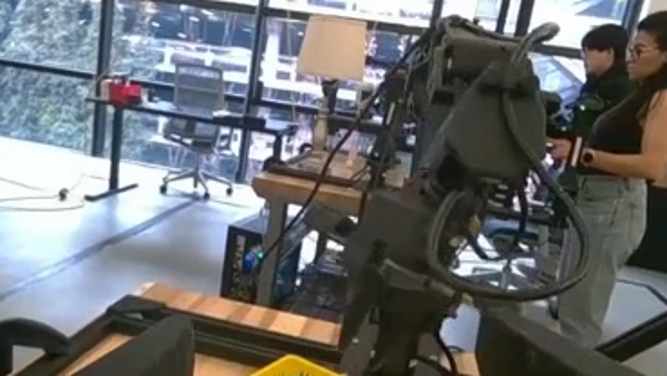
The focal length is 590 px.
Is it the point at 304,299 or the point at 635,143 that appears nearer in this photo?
the point at 635,143

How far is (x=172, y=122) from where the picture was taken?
4.828 metres

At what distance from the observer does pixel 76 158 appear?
4946mm

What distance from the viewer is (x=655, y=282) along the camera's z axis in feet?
13.263

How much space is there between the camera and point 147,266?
10.848ft

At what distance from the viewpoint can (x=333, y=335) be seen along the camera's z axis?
833mm

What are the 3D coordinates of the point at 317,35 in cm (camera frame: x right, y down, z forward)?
(-6.5, -55.0, 217.5)

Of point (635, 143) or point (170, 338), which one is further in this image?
point (635, 143)

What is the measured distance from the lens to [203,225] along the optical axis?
14.078ft

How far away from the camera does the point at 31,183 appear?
4442 millimetres

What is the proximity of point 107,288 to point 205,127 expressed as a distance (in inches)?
84.49

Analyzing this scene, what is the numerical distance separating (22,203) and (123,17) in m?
1.742

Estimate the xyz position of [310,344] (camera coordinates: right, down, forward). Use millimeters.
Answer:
(-32, 210, 771)

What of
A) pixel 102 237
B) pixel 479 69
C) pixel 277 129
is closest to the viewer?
pixel 479 69

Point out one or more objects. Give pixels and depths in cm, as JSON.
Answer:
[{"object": "person", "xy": [629, 138], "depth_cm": 215.7}]

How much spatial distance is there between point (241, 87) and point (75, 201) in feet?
5.155

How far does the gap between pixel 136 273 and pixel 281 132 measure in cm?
150.3

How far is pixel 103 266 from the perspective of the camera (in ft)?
10.476
